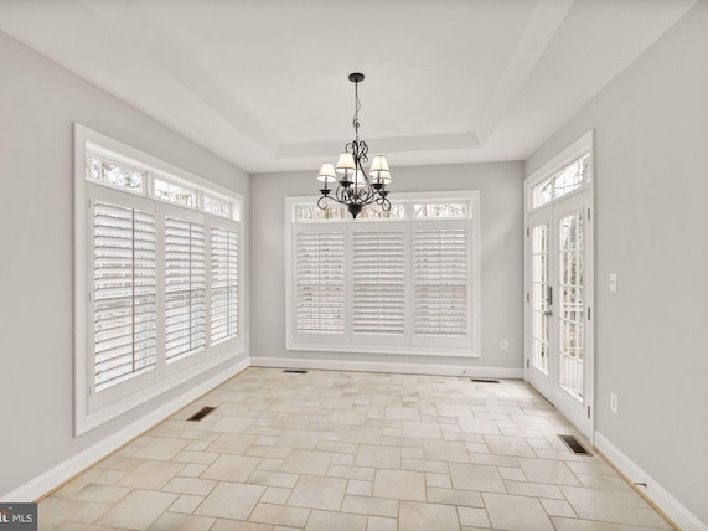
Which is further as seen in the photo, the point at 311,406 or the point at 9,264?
the point at 311,406

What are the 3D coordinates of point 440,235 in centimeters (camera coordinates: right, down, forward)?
(107, -38, 514)

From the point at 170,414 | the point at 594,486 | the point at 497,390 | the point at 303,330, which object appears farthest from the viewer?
the point at 303,330

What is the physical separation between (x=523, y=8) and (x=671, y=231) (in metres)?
1.46

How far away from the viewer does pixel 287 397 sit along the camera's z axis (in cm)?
426

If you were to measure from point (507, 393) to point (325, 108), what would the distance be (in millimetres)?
3430

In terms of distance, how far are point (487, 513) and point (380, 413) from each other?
1.60m

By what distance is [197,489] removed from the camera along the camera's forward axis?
8.29 ft

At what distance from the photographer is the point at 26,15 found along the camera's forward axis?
6.86ft

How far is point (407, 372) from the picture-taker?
521cm

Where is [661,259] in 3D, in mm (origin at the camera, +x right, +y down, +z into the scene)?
(1728, -31, 2350)

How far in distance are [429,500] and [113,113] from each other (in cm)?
338

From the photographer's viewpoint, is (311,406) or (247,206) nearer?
(311,406)

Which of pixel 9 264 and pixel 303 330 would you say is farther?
pixel 303 330

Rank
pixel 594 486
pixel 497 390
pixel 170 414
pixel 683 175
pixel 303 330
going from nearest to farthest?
pixel 683 175
pixel 594 486
pixel 170 414
pixel 497 390
pixel 303 330

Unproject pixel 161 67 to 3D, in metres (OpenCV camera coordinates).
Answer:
(-1.25, -1.29, 2.68)

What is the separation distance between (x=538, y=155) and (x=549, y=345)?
200cm

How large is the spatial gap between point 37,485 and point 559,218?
173 inches

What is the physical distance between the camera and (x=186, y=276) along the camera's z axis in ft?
13.1

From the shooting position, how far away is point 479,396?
4.31m

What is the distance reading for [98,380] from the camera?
9.45 feet

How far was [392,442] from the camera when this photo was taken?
3198 mm

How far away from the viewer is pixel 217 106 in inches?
134
